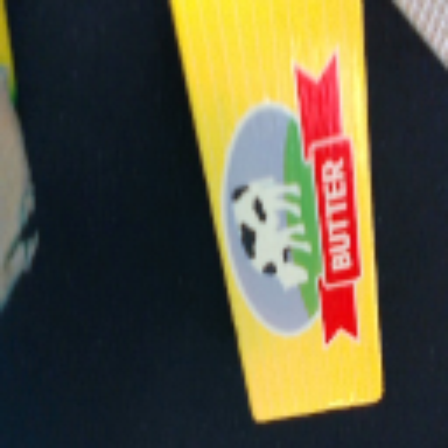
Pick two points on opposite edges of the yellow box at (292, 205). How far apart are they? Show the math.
Actual span ≈ 3.3 cm
Opposite edges: (215, 210), (369, 202)
Span in pixels = √((369 - 215)² + (210 - 202)²) = 154 px
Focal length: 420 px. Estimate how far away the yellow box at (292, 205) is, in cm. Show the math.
Depth = focal length × actual span / span in pixels = 420 × 3.3 / 154 = 9.0 cm
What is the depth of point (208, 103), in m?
0.085
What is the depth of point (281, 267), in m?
0.098
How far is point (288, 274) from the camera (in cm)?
9.9
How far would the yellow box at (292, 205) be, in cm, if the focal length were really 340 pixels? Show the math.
Depth = focal length × actual span / span in pixels = 340 × 3.3 / 154 = 7.3 cm
